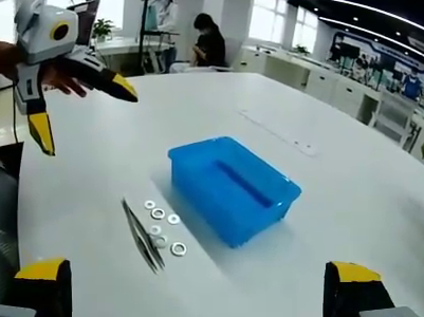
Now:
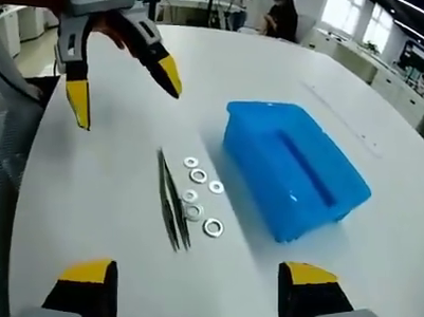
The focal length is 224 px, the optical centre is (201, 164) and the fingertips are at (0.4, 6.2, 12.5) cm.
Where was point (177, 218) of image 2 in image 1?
[150, 248]
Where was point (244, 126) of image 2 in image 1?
[185, 166]
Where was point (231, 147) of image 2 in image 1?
[178, 185]
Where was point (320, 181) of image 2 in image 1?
[259, 192]
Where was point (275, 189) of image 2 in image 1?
[219, 210]
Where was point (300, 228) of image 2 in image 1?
[247, 233]
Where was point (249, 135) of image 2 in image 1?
[190, 173]
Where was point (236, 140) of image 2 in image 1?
[181, 179]
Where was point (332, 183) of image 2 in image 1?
[268, 192]
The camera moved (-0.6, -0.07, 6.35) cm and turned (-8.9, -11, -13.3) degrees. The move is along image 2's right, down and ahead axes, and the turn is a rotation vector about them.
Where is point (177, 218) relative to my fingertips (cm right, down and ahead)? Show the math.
In image 1: (150, 248)
Lens distortion: too large to triangulate
Estimated depth ≈ 20.3 cm
Right of the camera = (x − centre x) × depth / focal length = (177 − 201) × 20.3 / 224 = -2.2 cm
Down from the camera = (y − centre y) × depth / focal length = (218 − 164) × 20.3 / 224 = 4.9 cm
Offset = (right, down, depth) − fingertips = (-2.2, 4.9, 20.3) − (0.4, 6.2, 12.5) = (-2.6, -1.3, 7.8) cm
Is that point where the fingertips would close? no
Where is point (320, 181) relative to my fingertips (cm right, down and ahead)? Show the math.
In image 1: (259, 192)
Lens distortion: too large to triangulate
Estimated depth ≈ 26.3 cm
Right of the camera ≈ 15.6 cm
Down from the camera ≈ 2.2 cm
Offset = (right, down, depth) − fingertips = (15.6, 2.2, 26.3) − (0.4, 6.2, 12.5) = (15.2, -4.0, 13.8) cm
Is that point where the fingertips would close? no
